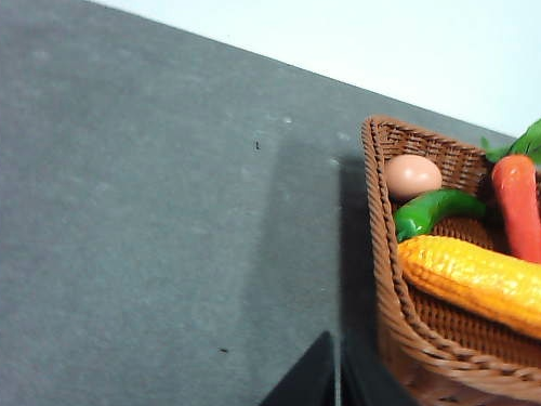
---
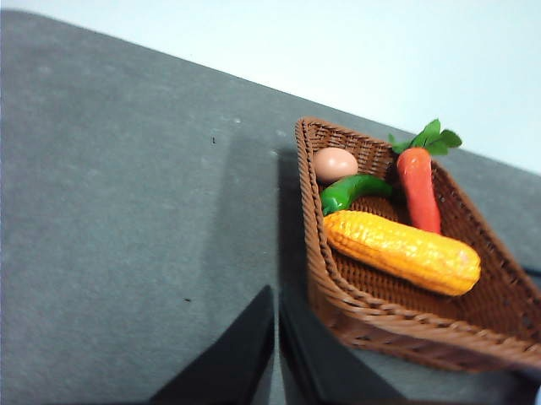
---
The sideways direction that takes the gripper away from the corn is left.
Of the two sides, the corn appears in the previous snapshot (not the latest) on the right.
